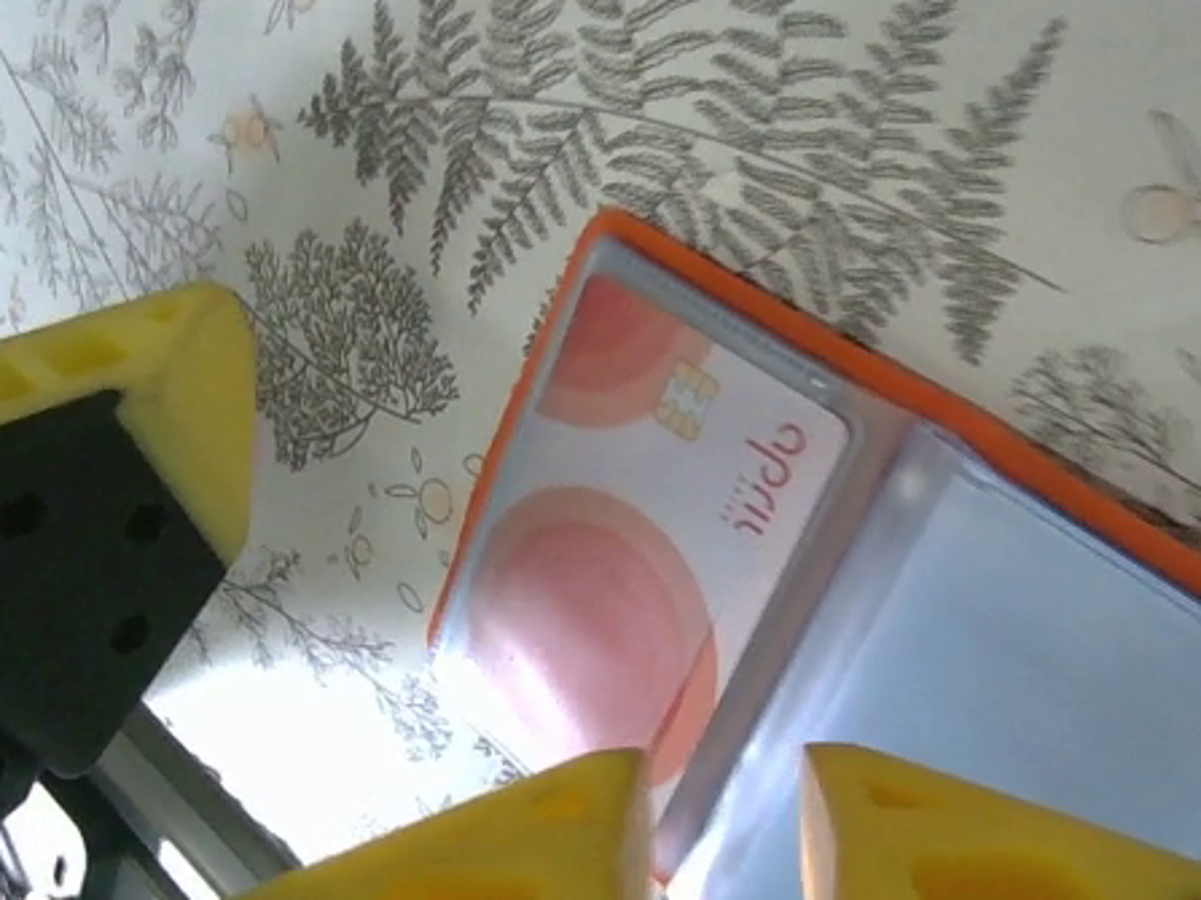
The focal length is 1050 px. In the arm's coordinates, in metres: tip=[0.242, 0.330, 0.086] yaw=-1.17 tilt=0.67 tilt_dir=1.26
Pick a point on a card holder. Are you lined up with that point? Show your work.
Card holder: pixel (780, 546)
Where the gripper would land, going straight down: (955, 639)
Error right in the picture ≈ -0.028 m
Error up in the picture ≈ 0.011 m
Picture right, in the arm's axes = (cos(yaw), sin(yaw)) = (cos(-1.17), sin(-1.17)) = (0.390, -0.921)
Picture up, in the arm's axes = (-sin(yaw), cos(yaw)) = (0.921, 0.390)
Move = error right * picture right + error up * picture up = -0.028 * (0.390, -0.921) + 0.011 * (0.921, 0.390) = (-0.001, 0.030) m
Goal = tip + move = (0.242, 0.330) + (-0.001, 0.030) = (0.241, 0.360) m
Distance to move = sqrt((-0.001)^2 + 0.030^2) = 0.030 m
Lined up (within 0.02 m)? 0.030 >= 0.02, so no
